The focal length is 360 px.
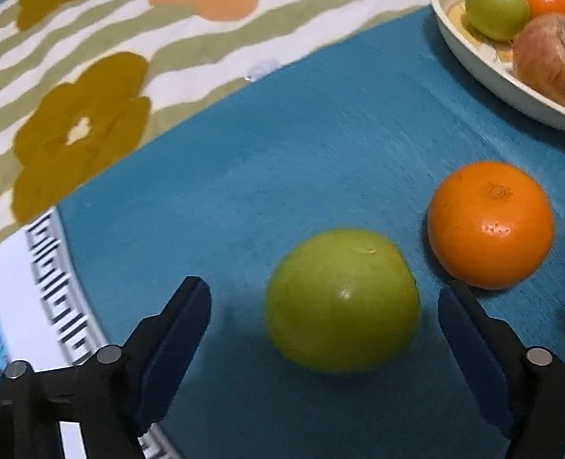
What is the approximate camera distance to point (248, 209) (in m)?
0.17

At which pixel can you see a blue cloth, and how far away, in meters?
(270, 182), 0.181 meters

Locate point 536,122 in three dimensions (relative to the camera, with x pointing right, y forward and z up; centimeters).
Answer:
(16.9, 18.8, 6.8)

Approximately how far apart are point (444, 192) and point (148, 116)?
0.39m

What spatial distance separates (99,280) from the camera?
162mm

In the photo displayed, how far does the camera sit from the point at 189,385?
0.14 m

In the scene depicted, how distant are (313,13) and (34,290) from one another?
1.867 feet

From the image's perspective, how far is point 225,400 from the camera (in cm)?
13.9

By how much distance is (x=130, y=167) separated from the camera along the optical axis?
0.19 meters

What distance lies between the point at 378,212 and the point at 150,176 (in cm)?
12.2

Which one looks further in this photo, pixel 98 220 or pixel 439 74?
pixel 439 74

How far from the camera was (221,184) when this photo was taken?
0.18 metres

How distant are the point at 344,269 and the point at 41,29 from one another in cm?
84.1

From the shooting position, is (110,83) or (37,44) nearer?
(110,83)

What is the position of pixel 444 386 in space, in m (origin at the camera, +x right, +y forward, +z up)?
(0.067, 0.134, -0.071)

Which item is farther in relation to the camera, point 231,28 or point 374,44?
point 231,28

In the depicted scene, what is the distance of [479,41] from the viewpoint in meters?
0.21

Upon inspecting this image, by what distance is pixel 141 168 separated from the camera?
0.19 m
